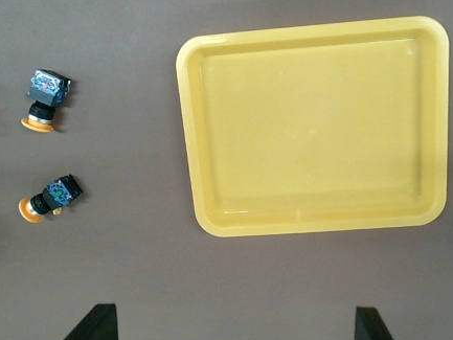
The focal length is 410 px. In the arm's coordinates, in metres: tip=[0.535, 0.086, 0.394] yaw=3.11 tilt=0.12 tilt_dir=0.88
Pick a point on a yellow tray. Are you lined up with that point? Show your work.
Yellow tray: pixel (317, 123)
Spot straight below the gripper: (277, 151)
Error right in the image ≈ 0.054 m
Error up in the image ≈ 0.037 m
Image right, in the arm's axes = (cos(yaw), sin(yaw)) = (cos(3.11), sin(3.11)) = (-1.000, 0.032)
Image up, in the arm's axes = (-sin(yaw), cos(yaw)) = (-0.032, -1.000)
Move = error right × image right + error up × image up = 0.054 × (-1.000, 0.032) + 0.037 × (-0.032, -1.000) = (-0.055, -0.035) m
Goal = tip + move = (0.535, 0.086) + (-0.055, -0.035) = (0.480, 0.051) m
Distance to move = √((-0.055)² + (-0.035)²) = 0.065 m
Lined up (within 0.02 m)? 0.065 ≥ 0.02, so no
